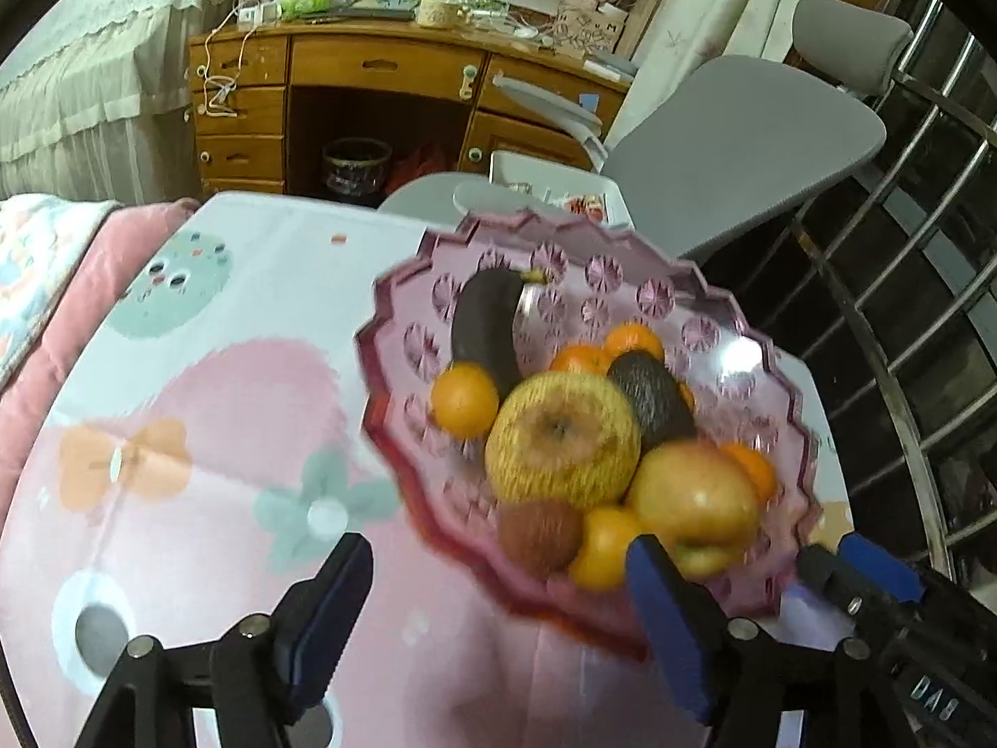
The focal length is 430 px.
Is the wrinkled brown fruit's width under 2 inches? True or false? True
Ranking the grey chair and the yellow pear by distance from the camera, which comes out farther? Of the grey chair and the yellow pear, the more remote from the camera is the grey chair.
quick check: the wooden desk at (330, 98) or the small orange closer to cam? Weighing the wooden desk against the small orange for camera distance, the nearer is the small orange.
Which is closer to where the photo was taken from, the pink bowl or the wrinkled brown fruit? In this photo, of the pink bowl and the wrinkled brown fruit, the one closer to the camera is the wrinkled brown fruit.
